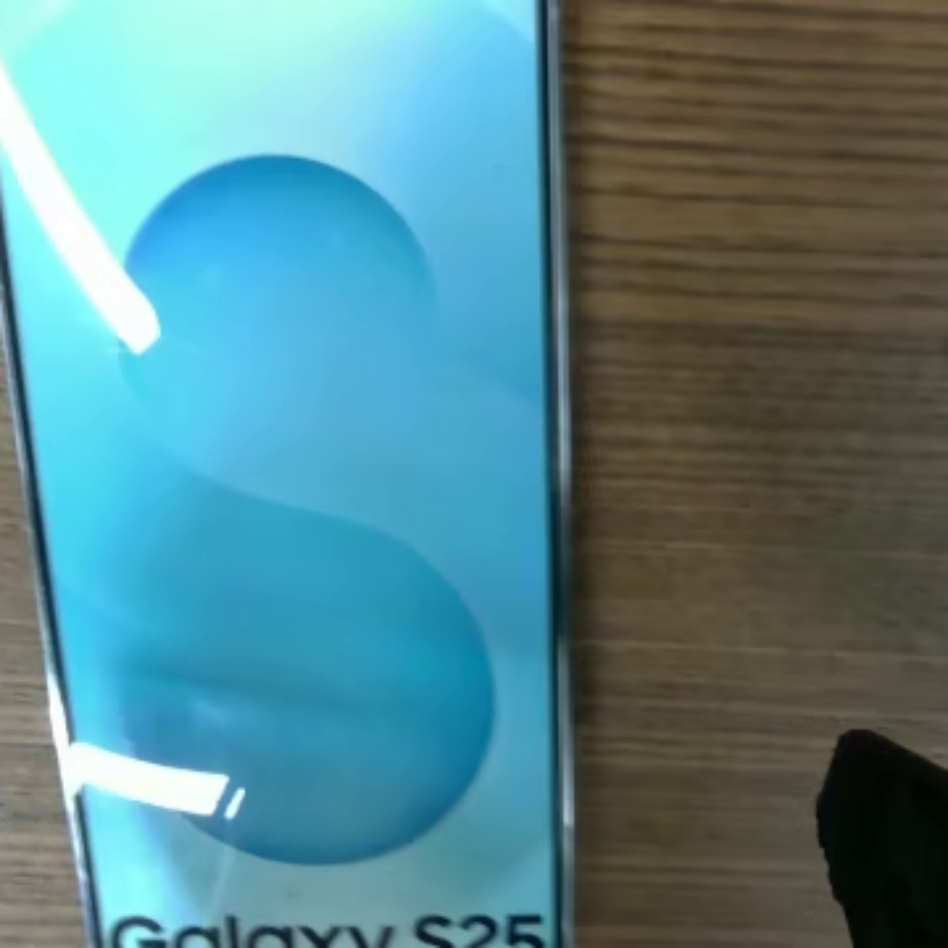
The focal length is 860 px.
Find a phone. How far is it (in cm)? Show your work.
Location: (269, 167)
Opposite edges: (26, 478), (568, 467)
Size in pixels = √((568 - 26)² + (478 - 467)²) = 542 px
Real size ≈ 7.4 cm
Distance from the camera = focal length · real size / size in pixels = 860 · 7.4 / 542 = 11.7 cm
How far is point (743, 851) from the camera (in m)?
0.128
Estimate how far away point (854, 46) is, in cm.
10.7
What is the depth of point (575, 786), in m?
0.126
